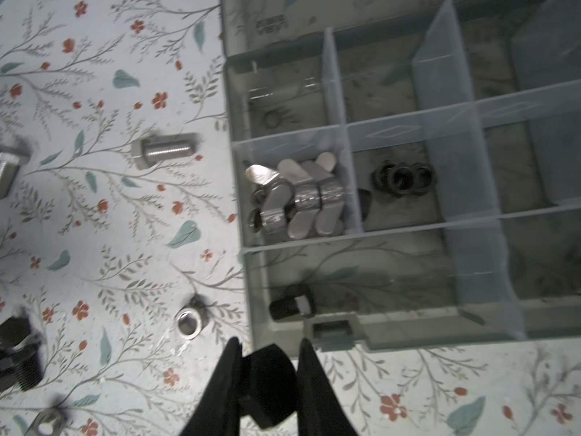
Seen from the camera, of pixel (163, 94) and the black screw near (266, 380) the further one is pixel (163, 94).
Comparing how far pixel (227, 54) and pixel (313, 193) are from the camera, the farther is pixel (227, 54).
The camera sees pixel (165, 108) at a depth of 224 millimetres.
